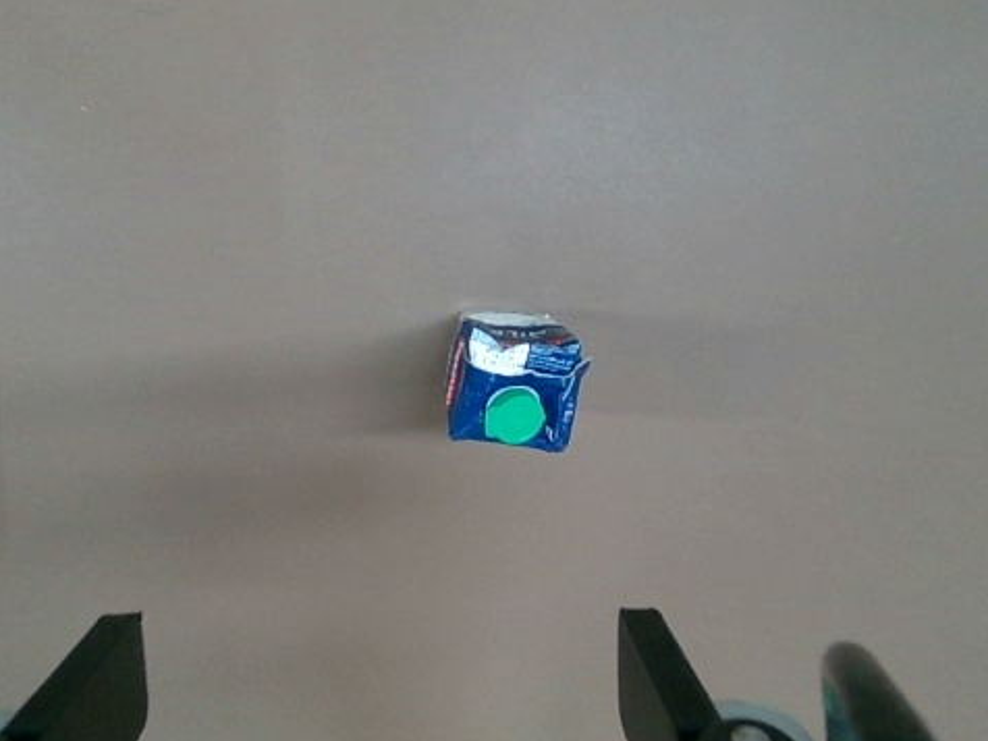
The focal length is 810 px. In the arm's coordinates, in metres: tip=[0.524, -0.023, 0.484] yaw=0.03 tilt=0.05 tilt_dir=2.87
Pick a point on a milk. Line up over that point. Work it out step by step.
Milk: pixel (513, 387)
Spot straight below the gripper: (442, 343)
Error right in the picture: about 0.045 m
Error up in the picture: about 0.000 m
Picture right, in the arm's axes = (cos(yaw), sin(yaw)) = (cos(0.03), sin(0.03)) = (1.000, 0.030)
Picture up, in the arm's axes = (-sin(yaw), cos(yaw)) = (-0.030, 1.000)
Move = error right * picture right + error up * picture up = 0.045 * (1.000, 0.030) + 0.000 * (-0.030, 1.000) = (0.045, 0.001) m
Target = tip + move = (0.524, -0.023) + (0.045, 0.001) = (0.569, -0.022) m
Length of the move = sqrt(0.045^2 + 0.001^2) = 0.045 m
Lined up to begin with (within 0.02 m)? 0.045 >= 0.02, so no
